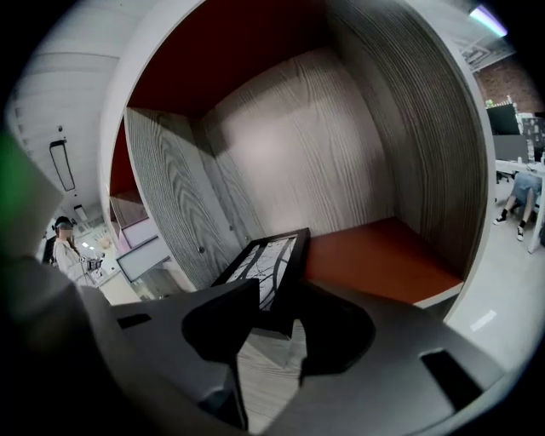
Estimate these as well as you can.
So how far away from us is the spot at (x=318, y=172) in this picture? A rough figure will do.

That's 16 centimeters.

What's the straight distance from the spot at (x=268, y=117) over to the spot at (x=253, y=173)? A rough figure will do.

Best guess: 8 centimeters.

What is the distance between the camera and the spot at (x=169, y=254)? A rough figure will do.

Looks like 11 centimeters.

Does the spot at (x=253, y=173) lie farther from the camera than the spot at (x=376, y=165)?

Yes.

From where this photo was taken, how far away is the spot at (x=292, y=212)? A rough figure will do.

Depth: 19 centimeters.

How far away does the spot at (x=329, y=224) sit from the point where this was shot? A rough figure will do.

It's roughly 18 centimeters from the lens.

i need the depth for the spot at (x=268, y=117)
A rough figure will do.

15 centimeters, roughly.

